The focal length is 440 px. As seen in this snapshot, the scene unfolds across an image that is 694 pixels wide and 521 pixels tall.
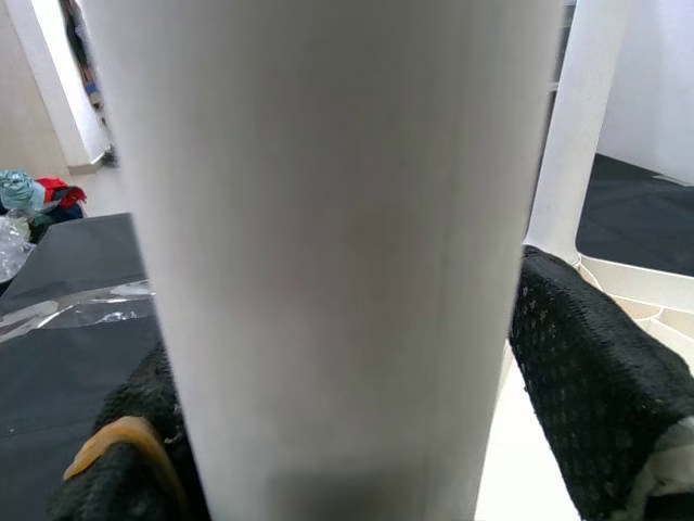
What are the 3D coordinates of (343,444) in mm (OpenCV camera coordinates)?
(-1, 25, 57)

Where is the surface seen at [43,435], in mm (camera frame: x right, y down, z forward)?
(-179, 107, 255)

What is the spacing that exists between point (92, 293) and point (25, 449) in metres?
0.165

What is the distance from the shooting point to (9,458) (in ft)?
0.796

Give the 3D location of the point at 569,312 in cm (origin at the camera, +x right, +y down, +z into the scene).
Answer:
(3.4, 0.9, 6.8)

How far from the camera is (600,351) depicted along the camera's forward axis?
6.1 centimetres

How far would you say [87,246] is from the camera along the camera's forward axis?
1.558ft

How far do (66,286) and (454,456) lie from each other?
1.429ft

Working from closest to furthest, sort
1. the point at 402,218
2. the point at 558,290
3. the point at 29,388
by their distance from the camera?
the point at 402,218 → the point at 558,290 → the point at 29,388

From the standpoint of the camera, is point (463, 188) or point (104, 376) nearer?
point (463, 188)

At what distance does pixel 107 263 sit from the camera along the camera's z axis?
17.25 inches

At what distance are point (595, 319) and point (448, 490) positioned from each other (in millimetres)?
34

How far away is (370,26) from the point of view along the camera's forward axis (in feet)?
0.144

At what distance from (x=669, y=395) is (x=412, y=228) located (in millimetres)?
39

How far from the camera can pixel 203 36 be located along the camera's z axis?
49mm

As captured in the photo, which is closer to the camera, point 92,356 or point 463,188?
point 463,188

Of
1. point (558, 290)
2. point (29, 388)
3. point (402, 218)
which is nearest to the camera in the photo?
point (402, 218)

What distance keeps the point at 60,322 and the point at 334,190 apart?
383 mm

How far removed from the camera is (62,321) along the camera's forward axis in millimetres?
350

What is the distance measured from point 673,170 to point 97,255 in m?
0.768

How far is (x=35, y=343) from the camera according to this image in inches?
12.88

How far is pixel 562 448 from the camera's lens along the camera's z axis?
0.067 m

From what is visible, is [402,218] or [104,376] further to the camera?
[104,376]
